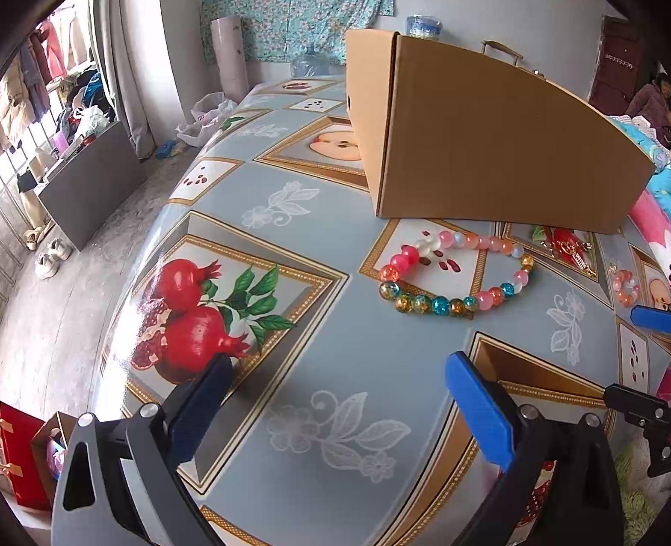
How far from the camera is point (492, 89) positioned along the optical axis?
0.088m

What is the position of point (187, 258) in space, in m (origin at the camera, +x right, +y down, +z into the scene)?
(-0.095, -0.010, 0.150)

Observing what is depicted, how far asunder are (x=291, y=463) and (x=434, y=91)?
17.6 cm

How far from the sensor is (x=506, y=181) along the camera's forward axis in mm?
136

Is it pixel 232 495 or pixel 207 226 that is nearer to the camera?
pixel 232 495

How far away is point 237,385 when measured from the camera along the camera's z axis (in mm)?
106

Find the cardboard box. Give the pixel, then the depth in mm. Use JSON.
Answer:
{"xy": [485, 137], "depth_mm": 112}

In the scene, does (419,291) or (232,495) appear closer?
(232,495)

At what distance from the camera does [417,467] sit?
3.28 inches

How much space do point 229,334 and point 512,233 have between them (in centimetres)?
20.0

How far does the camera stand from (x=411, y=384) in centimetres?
10.6

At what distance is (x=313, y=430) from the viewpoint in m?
0.095

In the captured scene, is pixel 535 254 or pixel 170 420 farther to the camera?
pixel 535 254

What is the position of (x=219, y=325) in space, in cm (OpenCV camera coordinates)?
(-5.9, 2.6, 12.3)

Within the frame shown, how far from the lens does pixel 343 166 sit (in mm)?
207

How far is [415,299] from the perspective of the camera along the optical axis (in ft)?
0.411

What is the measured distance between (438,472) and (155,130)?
1.947 m

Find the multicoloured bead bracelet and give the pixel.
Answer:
(456, 275)

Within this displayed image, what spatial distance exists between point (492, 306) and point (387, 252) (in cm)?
7.0
